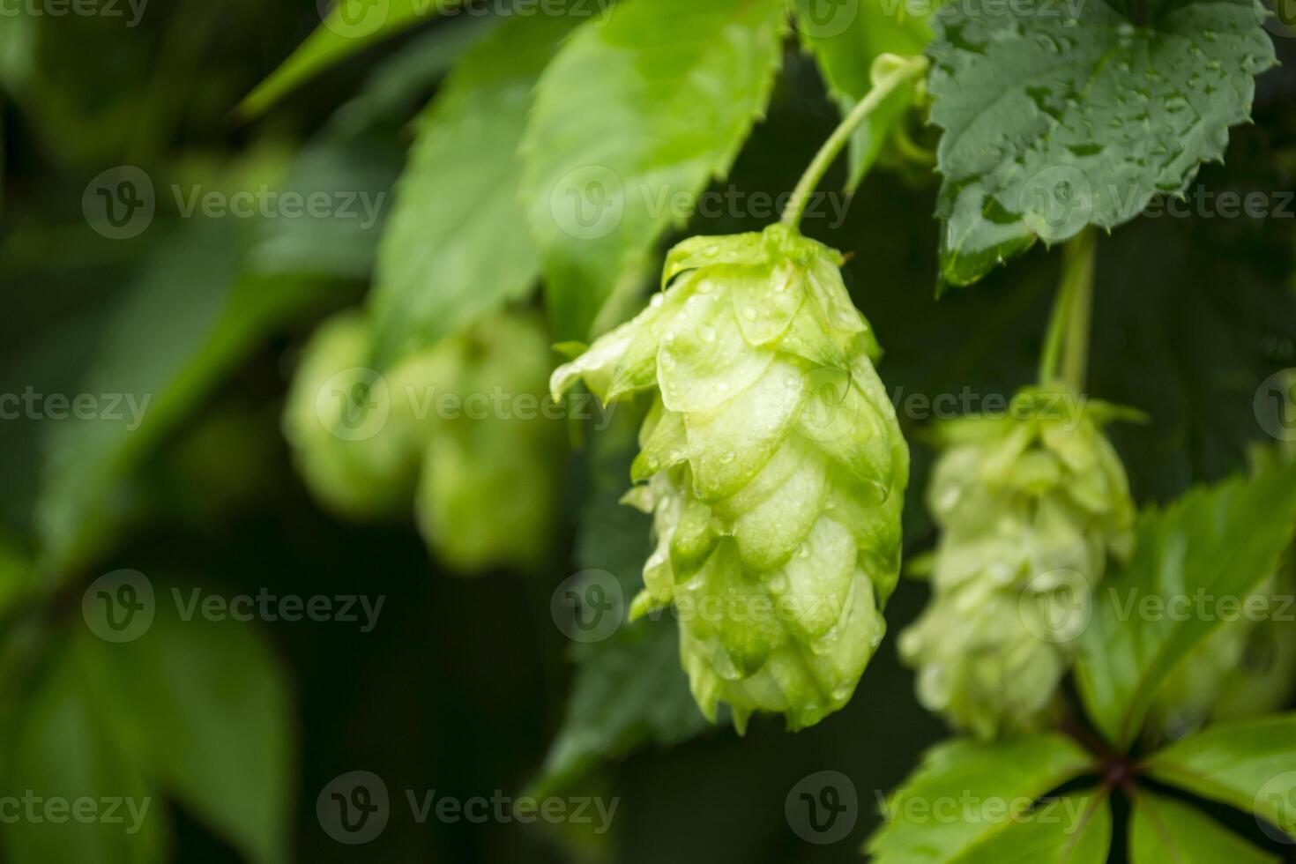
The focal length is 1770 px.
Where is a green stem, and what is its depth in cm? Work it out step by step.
Location: (845, 134)
Endpoints: (783, 223), (912, 57)
Size in the image = √((912 - 783)² + (223 - 57)²) = 210 px
Physical size ≈ 1.9 cm
Depth = focal length × physical size / size in the image = 1770 × 1.9 / 210 = 16.0 cm
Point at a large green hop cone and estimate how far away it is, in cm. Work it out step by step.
Location: (763, 471)
Endpoints: (727, 237), (797, 726)
Size in the image = √((797 - 727)² + (726 - 237)²) = 494 px
Physical size ≈ 4.3 cm
Depth = focal length × physical size / size in the image = 1770 × 4.3 / 494 = 15.4 cm
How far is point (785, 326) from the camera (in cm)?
15.2
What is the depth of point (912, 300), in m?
0.203
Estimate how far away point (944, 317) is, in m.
0.205
